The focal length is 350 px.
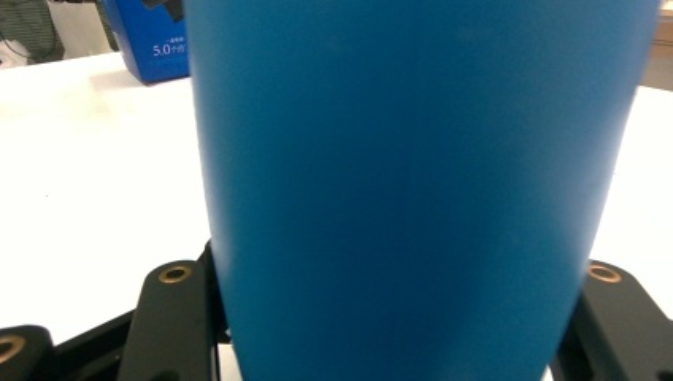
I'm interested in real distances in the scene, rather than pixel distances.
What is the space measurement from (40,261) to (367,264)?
0.571 feet

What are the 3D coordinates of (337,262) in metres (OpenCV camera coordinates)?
(0.000, 0.009, 0.043)

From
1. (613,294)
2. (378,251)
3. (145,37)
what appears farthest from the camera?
(145,37)

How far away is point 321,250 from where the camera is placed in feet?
0.140

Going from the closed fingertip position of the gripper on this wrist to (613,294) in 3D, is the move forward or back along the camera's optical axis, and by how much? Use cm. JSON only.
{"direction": "back", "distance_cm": 4.2}

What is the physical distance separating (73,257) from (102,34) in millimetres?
2809

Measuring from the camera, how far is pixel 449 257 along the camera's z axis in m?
0.041

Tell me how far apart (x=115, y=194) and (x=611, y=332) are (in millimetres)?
220

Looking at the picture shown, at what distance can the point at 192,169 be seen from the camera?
0.703 ft

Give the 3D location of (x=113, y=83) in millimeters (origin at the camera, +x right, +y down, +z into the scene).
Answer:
(-251, -121, 387)

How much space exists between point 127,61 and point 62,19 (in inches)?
102.96

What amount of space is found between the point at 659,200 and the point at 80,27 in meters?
2.990

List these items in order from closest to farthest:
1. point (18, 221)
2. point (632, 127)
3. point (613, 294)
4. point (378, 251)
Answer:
1. point (378, 251)
2. point (613, 294)
3. point (18, 221)
4. point (632, 127)

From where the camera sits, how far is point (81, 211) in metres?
0.180

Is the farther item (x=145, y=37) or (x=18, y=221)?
(x=145, y=37)

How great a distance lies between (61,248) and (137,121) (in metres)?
0.158

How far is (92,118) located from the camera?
29.4cm

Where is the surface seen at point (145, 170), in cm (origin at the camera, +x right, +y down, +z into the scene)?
(-11.9, -1.2, 21.5)

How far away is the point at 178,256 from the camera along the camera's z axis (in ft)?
0.492

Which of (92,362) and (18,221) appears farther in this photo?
(18,221)

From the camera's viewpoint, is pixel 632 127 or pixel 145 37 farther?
pixel 145 37

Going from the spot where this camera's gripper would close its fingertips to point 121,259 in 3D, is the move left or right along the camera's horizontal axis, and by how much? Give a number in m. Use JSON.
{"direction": "left", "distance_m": 0.103}

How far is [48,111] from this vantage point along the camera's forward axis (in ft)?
1.030

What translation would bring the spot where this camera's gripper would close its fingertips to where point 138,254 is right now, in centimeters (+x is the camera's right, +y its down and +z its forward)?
(-9.6, 2.2, 3.9)

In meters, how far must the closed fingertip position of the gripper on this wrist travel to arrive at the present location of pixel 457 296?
0.069

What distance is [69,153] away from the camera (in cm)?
23.9

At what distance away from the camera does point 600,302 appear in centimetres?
6.8
